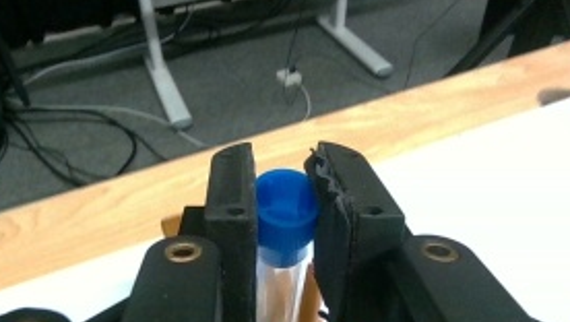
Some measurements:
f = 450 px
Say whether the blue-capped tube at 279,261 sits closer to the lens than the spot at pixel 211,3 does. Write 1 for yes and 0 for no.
1
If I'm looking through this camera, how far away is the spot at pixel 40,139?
about 137.5 cm
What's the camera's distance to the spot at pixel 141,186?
about 36.8 cm
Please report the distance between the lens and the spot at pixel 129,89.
about 157.9 cm
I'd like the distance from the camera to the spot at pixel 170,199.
about 35.7 cm
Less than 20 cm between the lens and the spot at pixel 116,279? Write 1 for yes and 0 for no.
0
